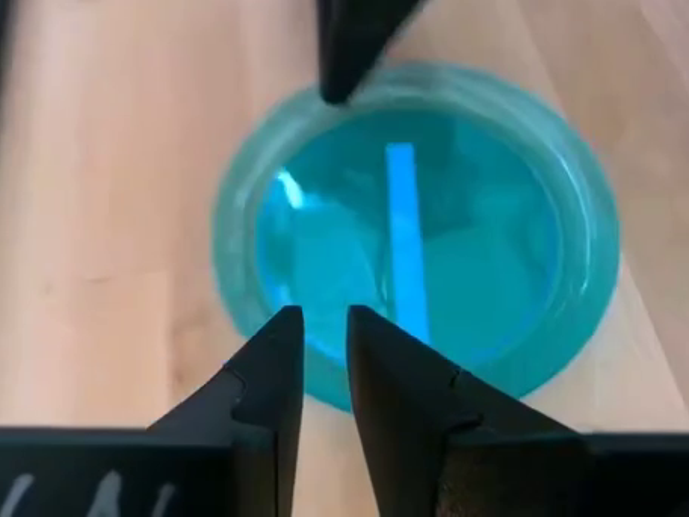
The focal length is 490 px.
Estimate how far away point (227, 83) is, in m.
0.27
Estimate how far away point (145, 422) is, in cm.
20.7
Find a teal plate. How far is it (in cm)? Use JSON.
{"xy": [417, 201], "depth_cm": 21.5}
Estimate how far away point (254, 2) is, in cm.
28.3
